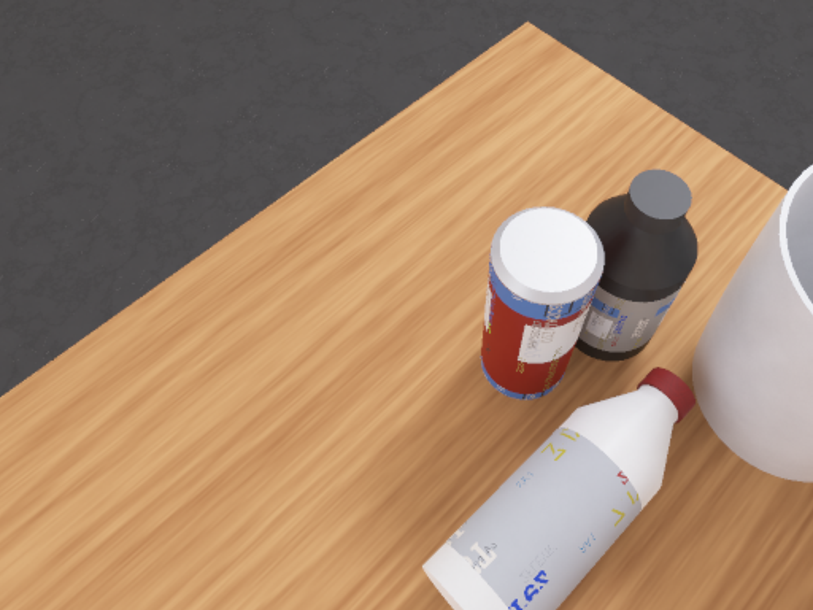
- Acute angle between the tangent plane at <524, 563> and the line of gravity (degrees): 79
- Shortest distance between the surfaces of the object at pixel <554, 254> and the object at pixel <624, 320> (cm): 0.7
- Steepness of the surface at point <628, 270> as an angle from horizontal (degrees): 57
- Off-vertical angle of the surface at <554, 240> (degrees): 90
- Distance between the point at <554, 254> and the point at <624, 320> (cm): 9.0
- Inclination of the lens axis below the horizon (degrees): 63
